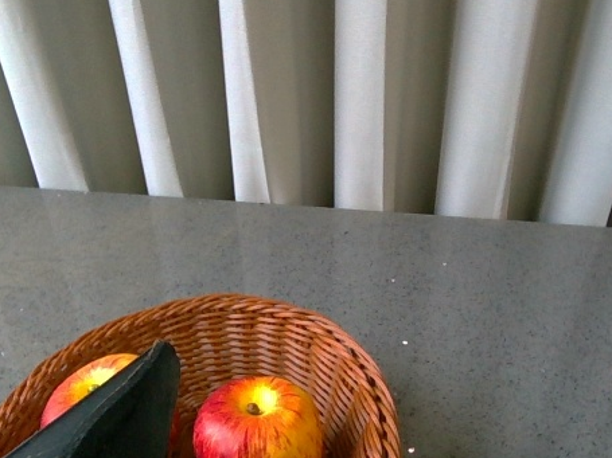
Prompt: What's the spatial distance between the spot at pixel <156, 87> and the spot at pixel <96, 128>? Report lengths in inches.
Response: Just about 6 inches.

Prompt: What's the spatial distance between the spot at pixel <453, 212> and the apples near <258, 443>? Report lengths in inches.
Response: Just about 19 inches.

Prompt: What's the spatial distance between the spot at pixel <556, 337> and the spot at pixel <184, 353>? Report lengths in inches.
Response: Just about 13 inches.

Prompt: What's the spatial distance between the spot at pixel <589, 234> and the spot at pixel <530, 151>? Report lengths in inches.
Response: Just about 5 inches.

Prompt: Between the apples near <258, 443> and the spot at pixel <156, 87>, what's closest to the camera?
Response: the apples near <258, 443>

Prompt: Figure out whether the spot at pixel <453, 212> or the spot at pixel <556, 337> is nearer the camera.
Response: The spot at pixel <556, 337> is nearer the lens.

